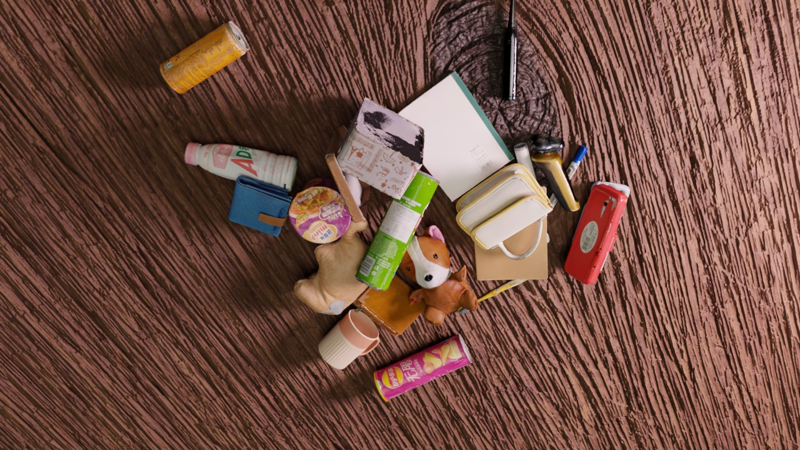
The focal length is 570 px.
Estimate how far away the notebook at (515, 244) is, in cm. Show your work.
Edge pixels: (474, 248), (547, 248)
Actual size across the view: about 14.8 cm
Size in pixels = 547 - 474 = 73 px
Distance = focal length * actual size / size in pixels = 570 * 14.8 / 73 = 115.6 cm
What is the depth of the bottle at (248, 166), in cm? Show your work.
Edge pixels: (184, 153), (295, 174)
Actual size across the view: about 20.7 cm
Size in pixels = sqrt((295 - 184)^2 + (174 - 153)^2) = 113 px
Distance = focal length * actual size / size in pixels = 570 * 20.7 / 113 = 104.4 cm
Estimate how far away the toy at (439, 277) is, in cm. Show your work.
Edge pixels: (433, 225), (470, 310)
Actual size across the view: about 18.7 cm
Size in pixels = sqrt((470 - 433)^2 + (310 - 225)^2) = 93 px
Distance = focal length * actual size / size in pixels = 570 * 18.7 / 93 = 114.6 cm
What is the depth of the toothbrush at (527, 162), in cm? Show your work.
Edge pixels: (520, 142), (548, 242)
Actual size across the view: about 20.7 cm
Size in pixels = sqrt((548 - 520)^2 + (242 - 142)^2) = 104 px
Distance = focal length * actual size / size in pixels = 570 * 20.7 / 104 = 113.5 cm
